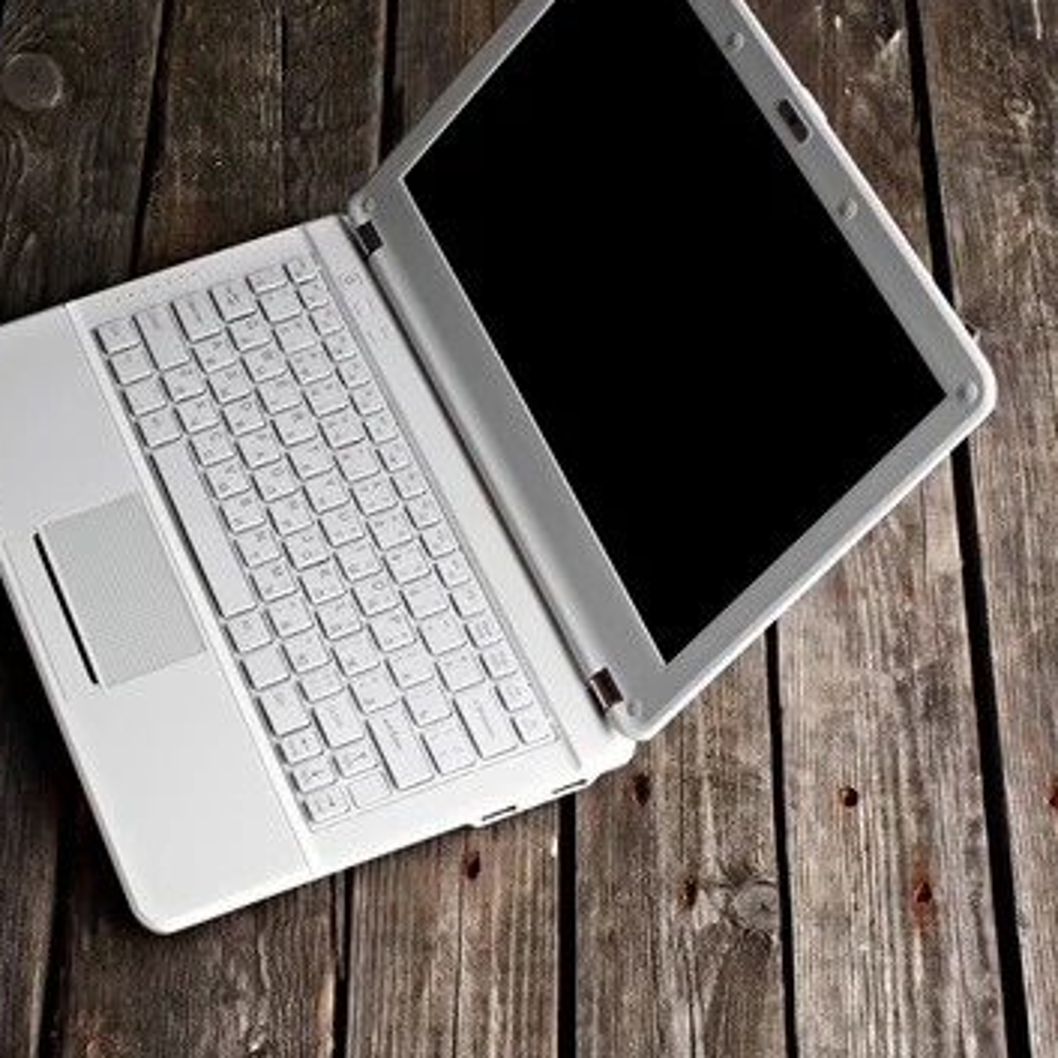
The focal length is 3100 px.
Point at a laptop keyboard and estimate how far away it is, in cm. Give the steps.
Position in the image: (319, 543)
Endpoints: (193, 292), (439, 777)
Apparent span = √((439 - 193)² + (777 - 292)²) = 544 px
Physical span ≈ 26.5 cm
Distance from the camera = focal length · physical span / apparent span = 3100 · 26.5 / 544 = 151.0 cm
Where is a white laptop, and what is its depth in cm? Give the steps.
Position in the image: (466, 439)
Endpoints: (70, 744), (834, 151)
Apparent span = √((834 - 70)² + (744 - 151)²) = 967 px
Physical span ≈ 45.8 cm
Distance from the camera = focal length · physical span / apparent span = 3100 · 45.8 / 967 = 146.8 cm
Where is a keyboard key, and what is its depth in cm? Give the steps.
Position in the image: (205, 531)
Endpoints: (166, 448), (241, 612)
Apparent span = √((241 - 166)² + (612 - 448)²) = 180 px
Physical span ≈ 8.9 cm
Distance from the camera = focal length · physical span / apparent span = 3100 · 8.9 / 180 = 153.3 cm
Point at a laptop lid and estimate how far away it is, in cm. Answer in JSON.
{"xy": [663, 310], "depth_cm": 141.8}
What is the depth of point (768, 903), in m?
1.499
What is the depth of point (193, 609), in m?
1.494
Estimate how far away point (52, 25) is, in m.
1.767
